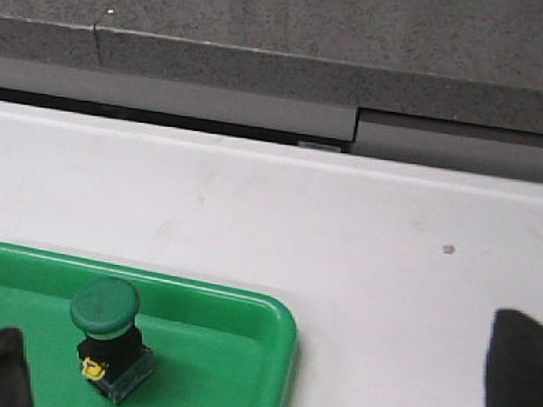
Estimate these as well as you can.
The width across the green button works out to 4 centimeters.
